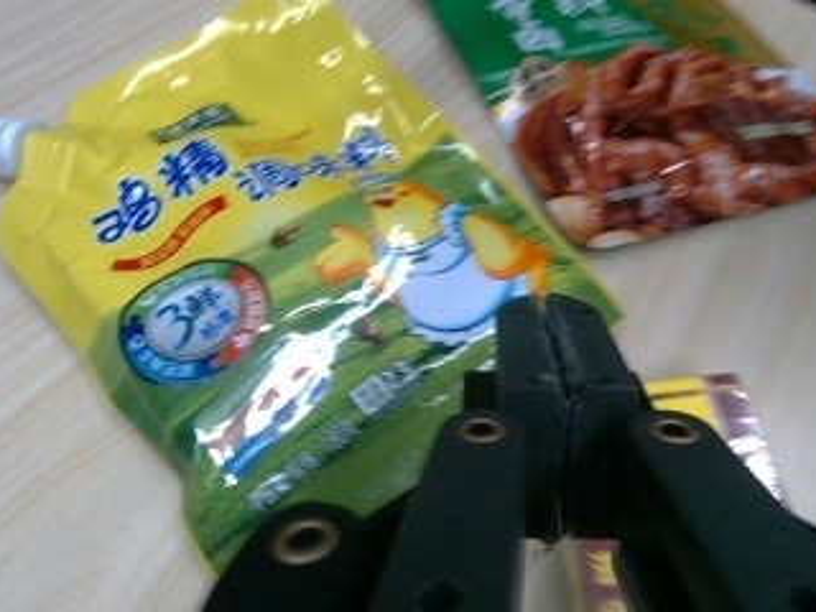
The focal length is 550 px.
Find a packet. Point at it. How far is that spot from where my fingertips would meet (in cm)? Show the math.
Where the fingertips would meet: at (545, 337), depth ≈ 11.2 cm
Packet: at (266, 240), depth ≈ 17.1 cm
Ahead = object depth - fingertip depth = 17.1 - 11.2 = 5.9 cm
Right of the fingertips ≈ -8.1 cm
Down from the fingertips ≈ -2.6 cm
Distance = √(ahead² + right² + down²) = √(5.9² + (-8.1)² + (-2.6)²) = 10.4 cm
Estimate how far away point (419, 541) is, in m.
0.052
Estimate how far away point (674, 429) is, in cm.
7.3
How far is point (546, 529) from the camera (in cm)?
7.9
